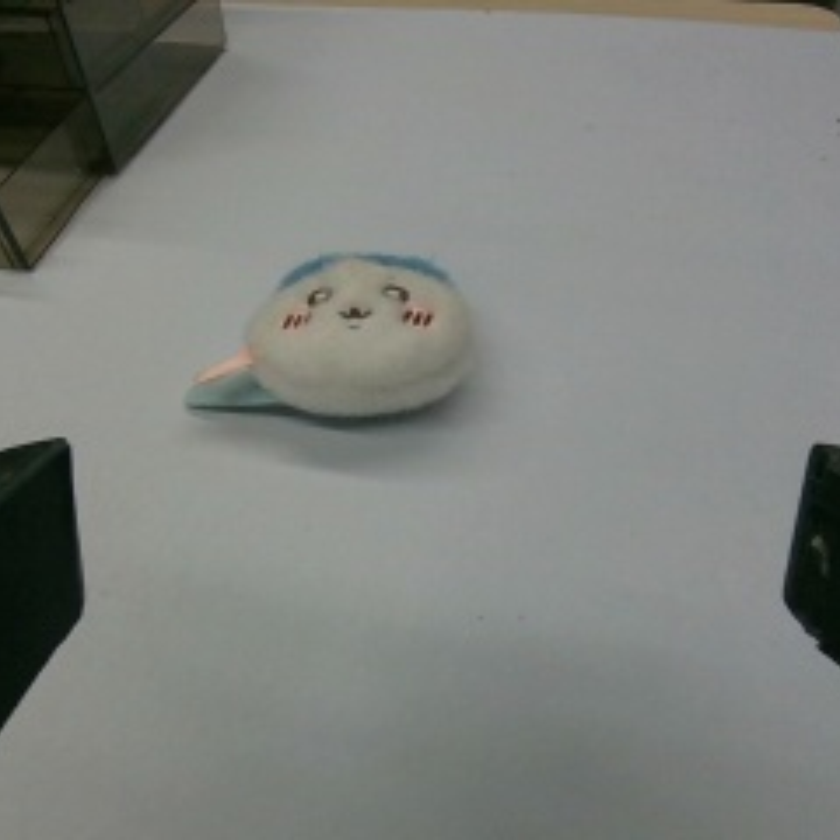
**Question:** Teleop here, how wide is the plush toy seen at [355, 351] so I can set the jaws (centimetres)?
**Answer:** roughly 6.1 cm

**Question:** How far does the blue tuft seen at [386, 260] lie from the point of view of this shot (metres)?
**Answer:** roughly 0.223 m

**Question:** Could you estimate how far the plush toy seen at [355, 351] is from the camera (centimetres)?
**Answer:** roughly 19.7 cm

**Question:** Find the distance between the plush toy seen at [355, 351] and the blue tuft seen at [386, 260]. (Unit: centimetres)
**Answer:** roughly 4.0 cm

